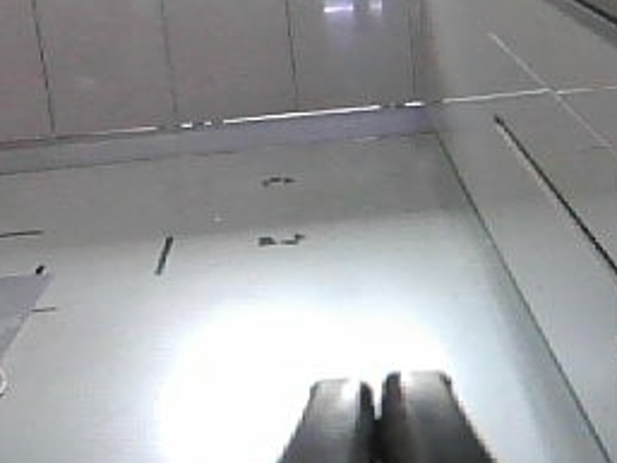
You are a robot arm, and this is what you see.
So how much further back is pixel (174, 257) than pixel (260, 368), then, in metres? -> 0.57
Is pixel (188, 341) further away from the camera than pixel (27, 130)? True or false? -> false
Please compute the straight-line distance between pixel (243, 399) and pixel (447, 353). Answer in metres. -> 0.36
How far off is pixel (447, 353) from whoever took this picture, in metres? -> 2.08
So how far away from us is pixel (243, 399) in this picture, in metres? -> 2.02
